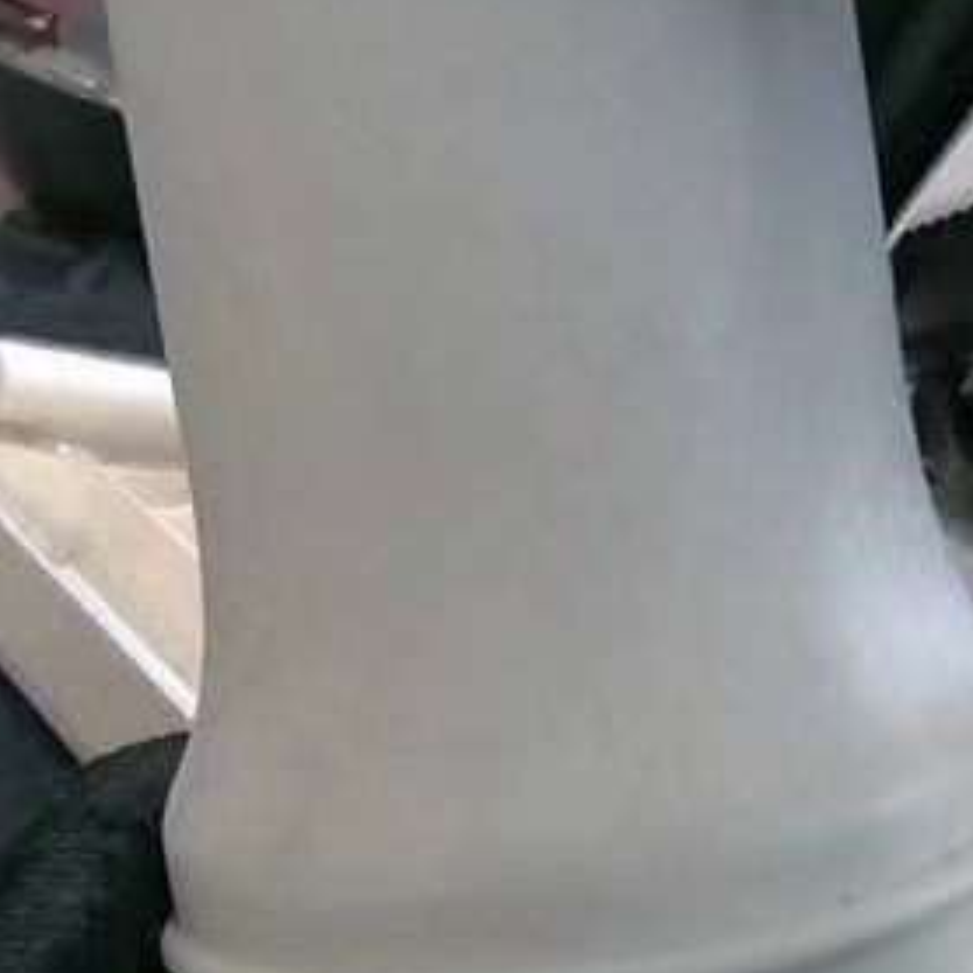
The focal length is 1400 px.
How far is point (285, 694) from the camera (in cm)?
7.0
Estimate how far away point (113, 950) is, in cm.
6.9
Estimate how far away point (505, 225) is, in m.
0.063
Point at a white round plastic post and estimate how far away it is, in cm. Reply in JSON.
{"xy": [635, 883], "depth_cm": 6.2}
